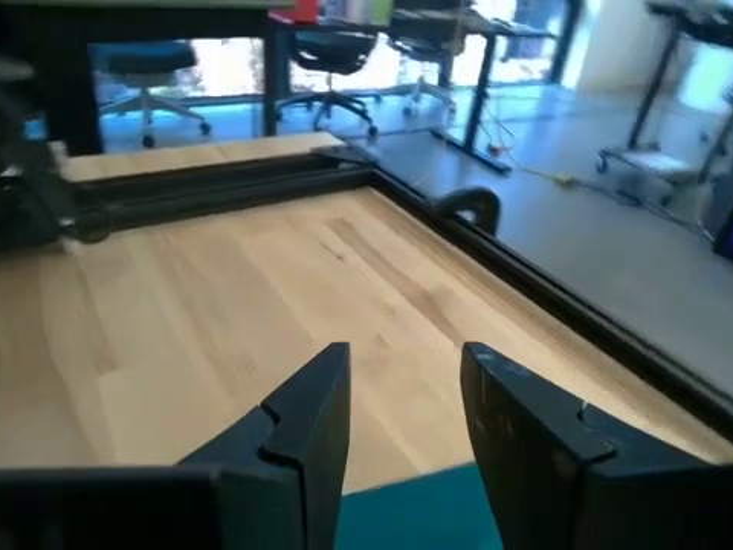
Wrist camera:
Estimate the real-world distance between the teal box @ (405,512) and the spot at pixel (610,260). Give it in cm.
They're about 235 cm apart.
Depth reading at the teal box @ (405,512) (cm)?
I'd estimate 18 cm.
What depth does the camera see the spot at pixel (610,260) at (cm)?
The depth is 226 cm.
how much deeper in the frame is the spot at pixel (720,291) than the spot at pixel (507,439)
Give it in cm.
Roughly 206 cm farther from the camera.
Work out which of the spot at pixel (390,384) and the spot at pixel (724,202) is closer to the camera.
Looks like the spot at pixel (390,384).
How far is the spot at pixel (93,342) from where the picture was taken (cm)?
It's about 32 cm away.
